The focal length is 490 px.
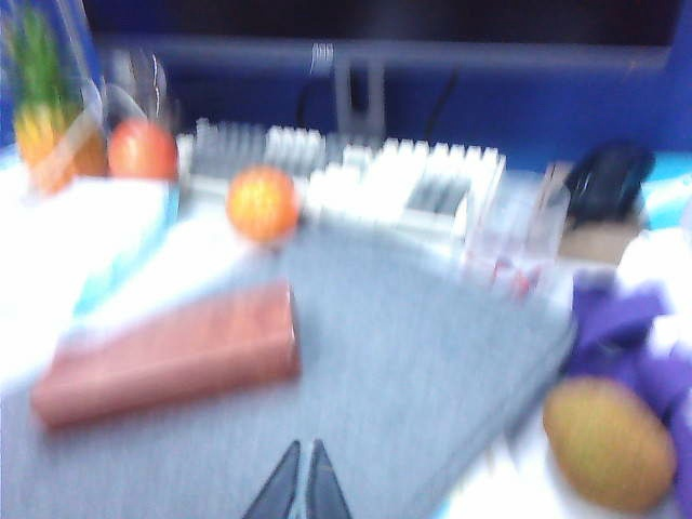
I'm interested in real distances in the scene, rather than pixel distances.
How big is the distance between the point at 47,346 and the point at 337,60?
37.4 cm

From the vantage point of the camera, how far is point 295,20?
1.627 feet

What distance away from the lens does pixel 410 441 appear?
0.270m

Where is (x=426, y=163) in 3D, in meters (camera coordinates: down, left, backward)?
(-0.108, -0.085, -0.563)

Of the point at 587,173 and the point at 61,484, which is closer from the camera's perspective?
the point at 61,484

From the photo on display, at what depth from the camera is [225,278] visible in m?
0.424

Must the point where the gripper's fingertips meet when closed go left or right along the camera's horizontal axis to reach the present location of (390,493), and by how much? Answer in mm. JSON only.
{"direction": "right", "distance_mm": 28}

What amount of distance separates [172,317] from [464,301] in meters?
0.207

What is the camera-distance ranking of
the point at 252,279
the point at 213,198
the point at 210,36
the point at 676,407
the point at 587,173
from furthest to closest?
1. the point at 213,198
2. the point at 210,36
3. the point at 587,173
4. the point at 252,279
5. the point at 676,407

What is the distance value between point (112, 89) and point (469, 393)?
22.94 inches

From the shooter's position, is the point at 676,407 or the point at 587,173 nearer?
the point at 676,407

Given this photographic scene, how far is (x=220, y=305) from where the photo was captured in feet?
1.096

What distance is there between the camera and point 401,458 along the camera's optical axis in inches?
10.31

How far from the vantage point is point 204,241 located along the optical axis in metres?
0.529

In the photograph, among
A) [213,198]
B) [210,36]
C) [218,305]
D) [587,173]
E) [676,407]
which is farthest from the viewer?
[213,198]

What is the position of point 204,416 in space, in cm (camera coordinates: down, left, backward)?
(9.5, 8.8, -29.6)

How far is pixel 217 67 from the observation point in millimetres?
719

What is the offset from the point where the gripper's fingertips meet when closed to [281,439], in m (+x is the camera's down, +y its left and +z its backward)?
(0.064, 0.030, -0.179)

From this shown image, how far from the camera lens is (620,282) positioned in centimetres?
34.6

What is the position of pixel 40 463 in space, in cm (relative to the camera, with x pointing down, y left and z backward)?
(11.8, 17.9, -28.3)

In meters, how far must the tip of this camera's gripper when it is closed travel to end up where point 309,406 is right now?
0.205

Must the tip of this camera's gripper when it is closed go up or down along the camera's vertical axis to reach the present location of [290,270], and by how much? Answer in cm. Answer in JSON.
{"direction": "up", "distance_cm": 2.6}

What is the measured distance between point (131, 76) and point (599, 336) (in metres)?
0.629

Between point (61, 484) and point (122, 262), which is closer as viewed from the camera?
point (61, 484)

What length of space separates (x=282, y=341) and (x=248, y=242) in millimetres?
247

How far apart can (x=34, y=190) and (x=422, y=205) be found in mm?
529

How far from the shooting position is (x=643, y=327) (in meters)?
0.308
